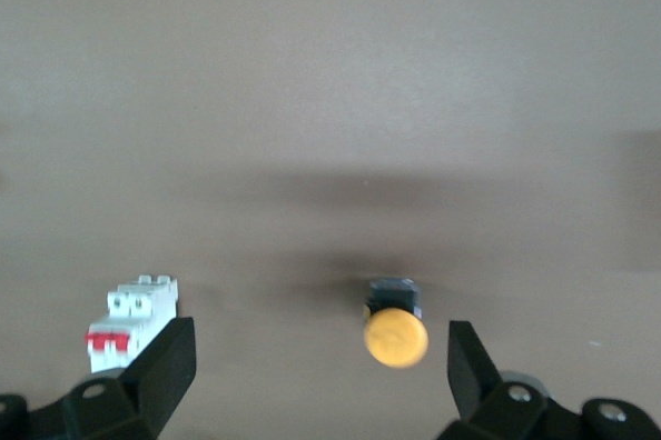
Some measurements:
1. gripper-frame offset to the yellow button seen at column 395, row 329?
3.9 centimeters to the right; 5.4 centimeters down; 11.0 centimeters forward
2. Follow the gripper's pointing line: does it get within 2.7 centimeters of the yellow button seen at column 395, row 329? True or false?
false
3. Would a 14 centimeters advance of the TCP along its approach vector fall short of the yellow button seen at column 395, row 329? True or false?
false
